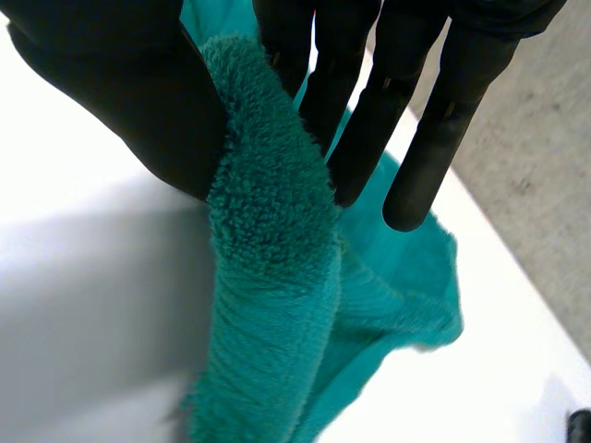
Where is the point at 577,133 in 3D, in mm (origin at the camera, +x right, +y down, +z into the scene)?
(404, -121, 510)

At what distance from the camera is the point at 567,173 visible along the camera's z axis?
0.525 meters

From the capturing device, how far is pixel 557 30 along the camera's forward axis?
0.498 m

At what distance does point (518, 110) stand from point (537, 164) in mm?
88

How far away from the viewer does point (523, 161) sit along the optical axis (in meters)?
0.561

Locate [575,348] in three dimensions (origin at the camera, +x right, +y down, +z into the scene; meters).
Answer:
(0.418, 0.192, 0.531)

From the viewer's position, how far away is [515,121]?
21.96 inches

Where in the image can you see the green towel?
[268, 278]

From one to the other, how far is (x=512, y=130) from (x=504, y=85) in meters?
0.070

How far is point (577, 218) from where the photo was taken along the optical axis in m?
0.524

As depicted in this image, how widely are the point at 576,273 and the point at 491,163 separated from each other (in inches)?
8.04

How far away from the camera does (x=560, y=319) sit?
0.547 m

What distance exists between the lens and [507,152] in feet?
1.883

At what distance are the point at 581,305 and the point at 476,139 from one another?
293 mm

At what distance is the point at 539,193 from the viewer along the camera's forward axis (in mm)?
553
